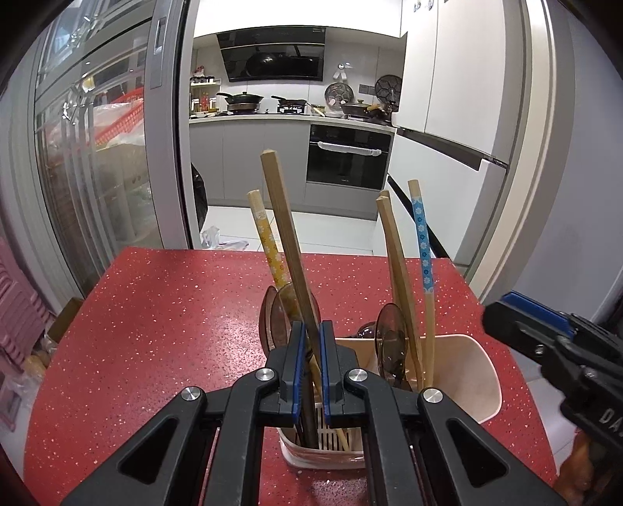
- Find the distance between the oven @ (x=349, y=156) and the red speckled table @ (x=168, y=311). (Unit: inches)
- approximately 65.0 inches
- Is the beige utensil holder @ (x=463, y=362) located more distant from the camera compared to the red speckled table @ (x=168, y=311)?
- no
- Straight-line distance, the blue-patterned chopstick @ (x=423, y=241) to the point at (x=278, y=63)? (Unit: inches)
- approximately 90.5 inches
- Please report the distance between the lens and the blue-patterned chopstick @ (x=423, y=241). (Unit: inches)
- approximately 5.9 inches
